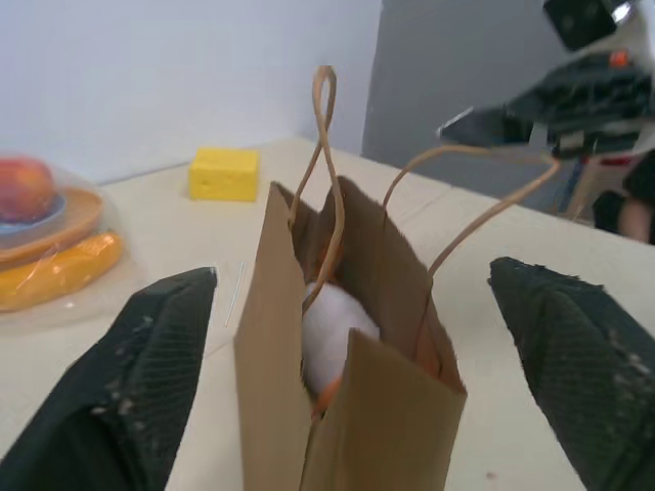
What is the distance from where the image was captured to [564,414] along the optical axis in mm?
73

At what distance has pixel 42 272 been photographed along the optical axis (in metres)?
0.375

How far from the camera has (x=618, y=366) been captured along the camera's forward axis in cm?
6.2

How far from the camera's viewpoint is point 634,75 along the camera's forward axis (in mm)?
198

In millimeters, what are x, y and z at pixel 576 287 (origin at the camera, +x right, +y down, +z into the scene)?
(47, 8, 76)

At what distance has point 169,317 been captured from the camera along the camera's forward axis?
0.234 feet

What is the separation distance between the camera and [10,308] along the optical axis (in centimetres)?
35.8

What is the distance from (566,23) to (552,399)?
22.4 centimetres

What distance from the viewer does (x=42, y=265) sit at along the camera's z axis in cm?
37.6

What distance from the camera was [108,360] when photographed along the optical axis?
0.200ft

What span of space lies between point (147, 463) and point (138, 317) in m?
0.023

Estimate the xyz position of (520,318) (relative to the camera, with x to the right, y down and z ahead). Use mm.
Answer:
(41, 16, 86)

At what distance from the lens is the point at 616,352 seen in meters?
0.063

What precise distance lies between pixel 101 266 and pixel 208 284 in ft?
1.240

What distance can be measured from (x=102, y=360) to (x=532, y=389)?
3.17 inches

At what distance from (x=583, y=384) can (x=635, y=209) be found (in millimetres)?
1059

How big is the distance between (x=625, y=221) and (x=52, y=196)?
109.5cm

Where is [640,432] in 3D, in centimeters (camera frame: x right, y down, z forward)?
(4.7, 2.8, 6.0)
